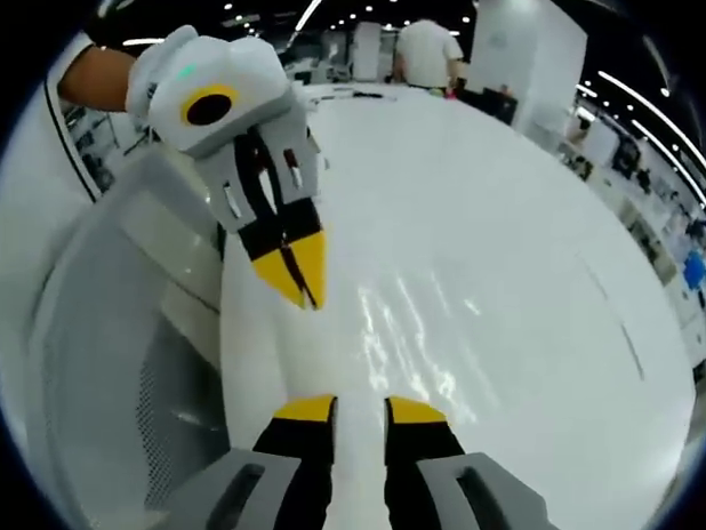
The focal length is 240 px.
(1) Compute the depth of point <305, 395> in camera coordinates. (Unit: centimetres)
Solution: Roughly 18.0 cm from the viewpoint.
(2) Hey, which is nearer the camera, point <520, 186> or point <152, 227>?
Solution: That's point <152, 227>.
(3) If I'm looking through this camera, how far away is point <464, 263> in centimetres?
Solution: Looks like 27.9 cm.
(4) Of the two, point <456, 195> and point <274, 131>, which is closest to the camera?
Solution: Point <274, 131> is closer to the camera.
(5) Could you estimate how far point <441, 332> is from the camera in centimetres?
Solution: About 22.0 cm.
